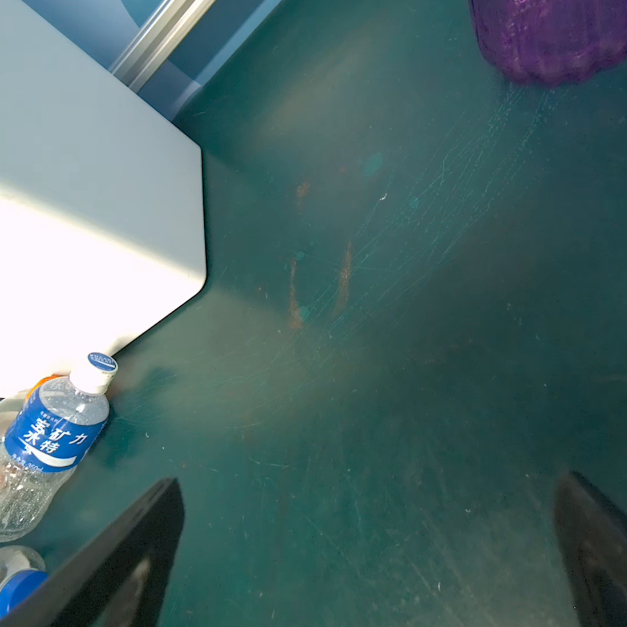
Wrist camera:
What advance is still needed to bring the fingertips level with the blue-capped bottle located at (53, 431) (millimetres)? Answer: ~171 millimetres
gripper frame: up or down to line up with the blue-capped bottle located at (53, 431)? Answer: down
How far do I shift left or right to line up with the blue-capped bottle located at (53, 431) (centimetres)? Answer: left: 24.4 centimetres
